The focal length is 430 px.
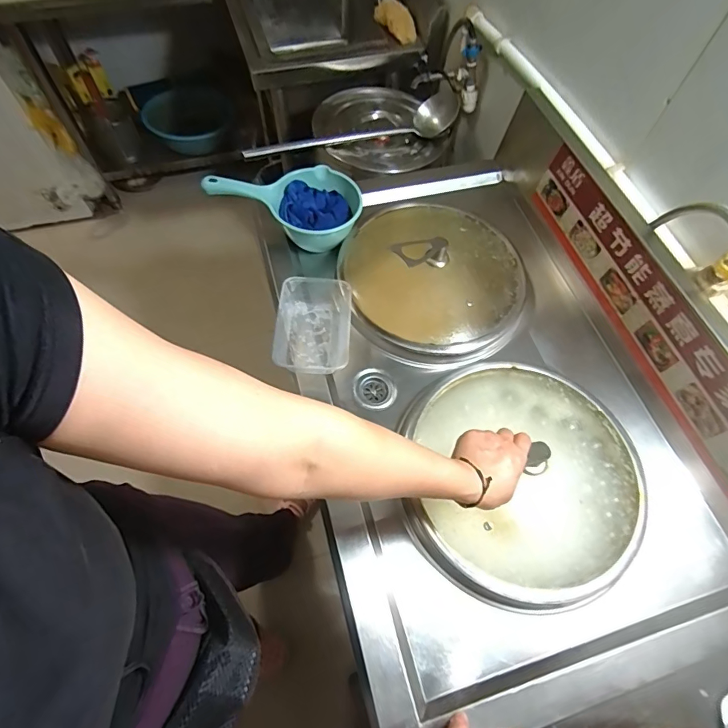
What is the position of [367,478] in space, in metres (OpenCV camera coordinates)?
(0.003, 0.090, 0.339)

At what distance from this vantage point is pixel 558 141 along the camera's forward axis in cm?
72.1

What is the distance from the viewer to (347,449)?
0.322 m

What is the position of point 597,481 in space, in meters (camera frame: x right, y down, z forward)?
(0.321, 0.162, 0.593)

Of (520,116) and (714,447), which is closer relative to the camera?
(714,447)

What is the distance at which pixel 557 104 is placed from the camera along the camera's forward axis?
751 mm

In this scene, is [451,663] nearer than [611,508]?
Yes

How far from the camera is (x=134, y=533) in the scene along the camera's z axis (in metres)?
0.437

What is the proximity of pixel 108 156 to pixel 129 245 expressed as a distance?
1.036ft

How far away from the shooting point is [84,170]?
1538 mm

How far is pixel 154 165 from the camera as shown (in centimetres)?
165.1

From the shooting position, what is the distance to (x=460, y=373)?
2.171ft

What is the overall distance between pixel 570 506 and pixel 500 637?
192 millimetres

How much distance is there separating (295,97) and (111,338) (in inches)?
44.14

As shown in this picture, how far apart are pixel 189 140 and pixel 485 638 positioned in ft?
5.803

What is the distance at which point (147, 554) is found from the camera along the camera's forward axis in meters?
0.425

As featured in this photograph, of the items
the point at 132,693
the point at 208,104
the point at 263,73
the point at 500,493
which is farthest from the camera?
the point at 208,104

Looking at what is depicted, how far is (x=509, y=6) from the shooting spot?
2.840ft

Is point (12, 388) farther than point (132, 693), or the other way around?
point (132, 693)

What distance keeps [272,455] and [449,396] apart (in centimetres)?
46.0

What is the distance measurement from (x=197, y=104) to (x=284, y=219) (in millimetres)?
1164

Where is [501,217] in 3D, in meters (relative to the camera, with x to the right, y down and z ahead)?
(0.399, -0.427, 1.253)

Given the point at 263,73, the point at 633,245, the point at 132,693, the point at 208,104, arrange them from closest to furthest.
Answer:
the point at 132,693
the point at 633,245
the point at 263,73
the point at 208,104
